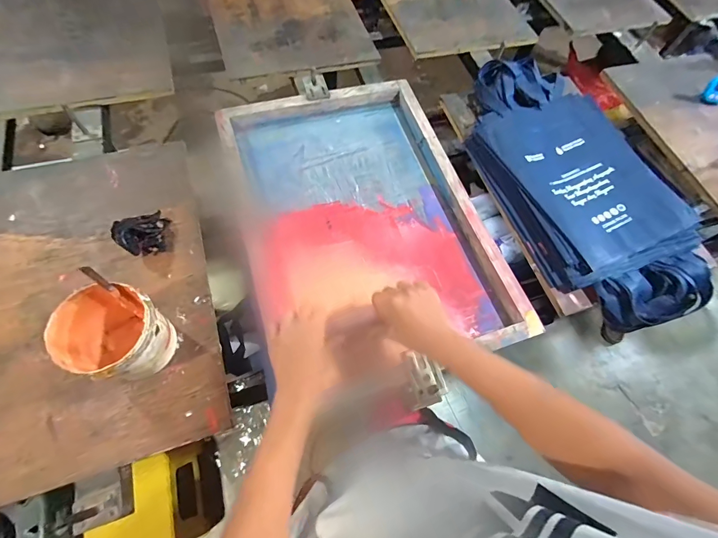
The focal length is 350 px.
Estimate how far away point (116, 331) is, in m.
0.459
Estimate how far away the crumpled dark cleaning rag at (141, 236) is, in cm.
63.1
